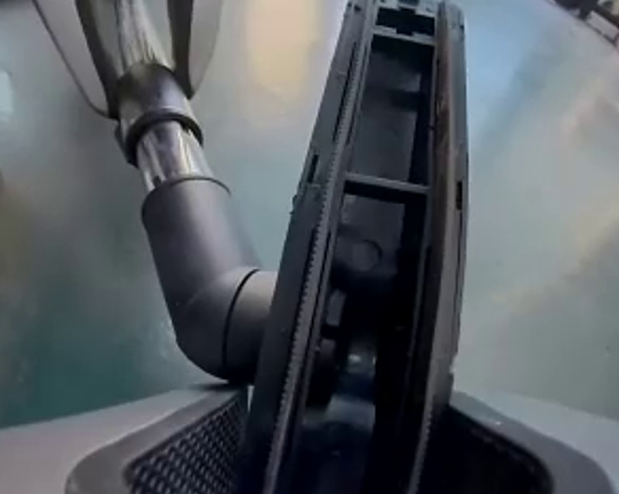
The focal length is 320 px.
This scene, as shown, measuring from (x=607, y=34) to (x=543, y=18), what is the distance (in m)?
0.955

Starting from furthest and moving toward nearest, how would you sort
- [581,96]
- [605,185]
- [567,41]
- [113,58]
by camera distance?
1. [567,41]
2. [581,96]
3. [605,185]
4. [113,58]

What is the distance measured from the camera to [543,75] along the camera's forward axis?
43.1 centimetres

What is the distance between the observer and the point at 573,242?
226 millimetres

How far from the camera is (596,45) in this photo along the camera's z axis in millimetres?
849

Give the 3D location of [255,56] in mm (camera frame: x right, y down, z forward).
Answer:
(-57, -190, 291)

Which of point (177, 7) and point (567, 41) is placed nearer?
point (177, 7)

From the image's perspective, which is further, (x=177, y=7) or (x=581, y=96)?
(x=581, y=96)

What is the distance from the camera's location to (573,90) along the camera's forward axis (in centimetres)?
43.5

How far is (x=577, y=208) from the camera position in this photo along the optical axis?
24.9 cm

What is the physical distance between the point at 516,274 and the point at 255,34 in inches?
13.81

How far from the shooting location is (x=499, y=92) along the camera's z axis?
13.54 inches

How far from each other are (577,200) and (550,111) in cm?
18.3

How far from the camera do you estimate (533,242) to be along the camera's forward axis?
0.219 metres

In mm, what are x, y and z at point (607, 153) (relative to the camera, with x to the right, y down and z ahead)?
(410, -125, 329)

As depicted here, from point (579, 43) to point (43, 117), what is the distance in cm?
135.5

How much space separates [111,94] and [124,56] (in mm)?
23

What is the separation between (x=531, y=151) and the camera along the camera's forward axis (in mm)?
282

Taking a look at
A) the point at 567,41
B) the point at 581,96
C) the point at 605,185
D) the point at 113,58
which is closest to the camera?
the point at 113,58

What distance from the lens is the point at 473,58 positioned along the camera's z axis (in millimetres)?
389

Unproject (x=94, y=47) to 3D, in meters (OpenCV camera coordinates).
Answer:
(-0.122, -0.108, 0.145)
